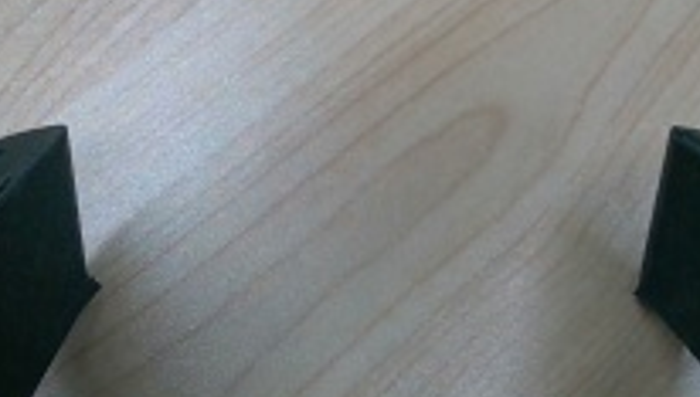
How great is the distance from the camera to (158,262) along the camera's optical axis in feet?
0.347

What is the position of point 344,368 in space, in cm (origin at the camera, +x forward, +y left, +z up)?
(10.2, 0.1, -2.3)

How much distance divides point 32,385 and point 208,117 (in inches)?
1.97

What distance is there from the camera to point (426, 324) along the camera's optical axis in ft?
0.344

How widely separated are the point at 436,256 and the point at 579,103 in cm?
3.6

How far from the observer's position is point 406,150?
0.115 m

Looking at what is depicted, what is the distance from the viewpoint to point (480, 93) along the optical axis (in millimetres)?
120

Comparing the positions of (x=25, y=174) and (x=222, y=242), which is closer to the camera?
(x=25, y=174)

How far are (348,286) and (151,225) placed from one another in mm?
30

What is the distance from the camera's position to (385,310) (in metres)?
0.105

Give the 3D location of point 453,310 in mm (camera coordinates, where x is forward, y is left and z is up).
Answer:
(106, -15, -16)

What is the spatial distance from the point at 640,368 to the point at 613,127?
38mm

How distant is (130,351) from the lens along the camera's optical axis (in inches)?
3.97

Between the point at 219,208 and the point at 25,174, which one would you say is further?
the point at 219,208

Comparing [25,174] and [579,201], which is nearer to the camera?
[25,174]

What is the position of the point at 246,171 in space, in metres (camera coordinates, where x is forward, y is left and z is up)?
(0.112, 0.016, 0.004)

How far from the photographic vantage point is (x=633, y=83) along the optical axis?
123mm

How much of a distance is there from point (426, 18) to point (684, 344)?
0.211ft

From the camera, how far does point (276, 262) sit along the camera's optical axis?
0.351 ft

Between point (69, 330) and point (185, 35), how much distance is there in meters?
0.051

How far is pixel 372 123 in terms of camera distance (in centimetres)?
11.7
